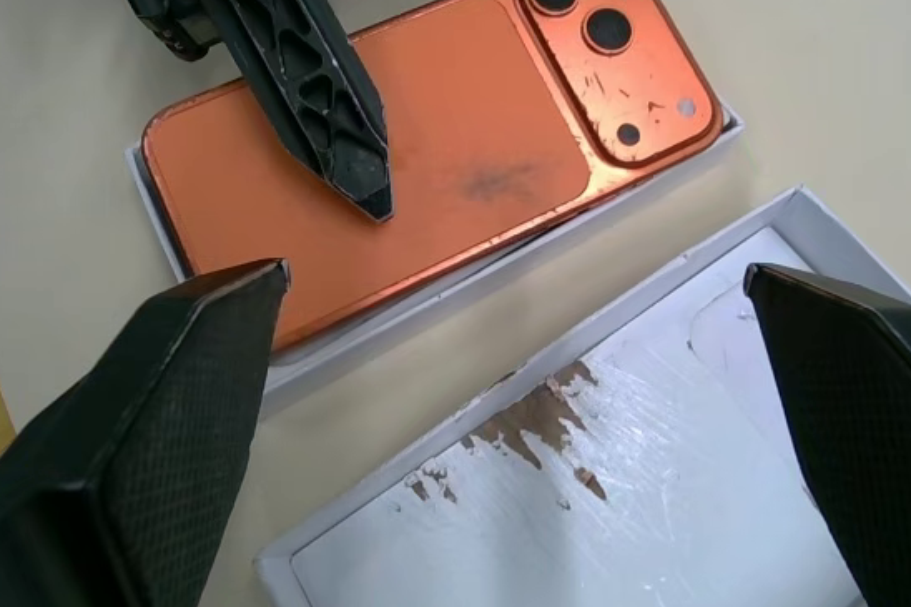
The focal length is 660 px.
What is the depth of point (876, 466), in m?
0.070
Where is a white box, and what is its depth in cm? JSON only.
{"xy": [301, 368], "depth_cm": 17.6}
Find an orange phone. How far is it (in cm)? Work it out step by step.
Position in the image: (544, 87)
Endpoints: (178, 250), (672, 23)
Size in the image = √((672 - 178)² + (250 - 23)²) = 544 px
True size ≈ 16.1 cm
Depth = focal length × true size / size in the image = 660 × 16.1 / 544 = 19.5 cm
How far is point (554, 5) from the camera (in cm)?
20.1
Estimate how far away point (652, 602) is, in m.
0.160
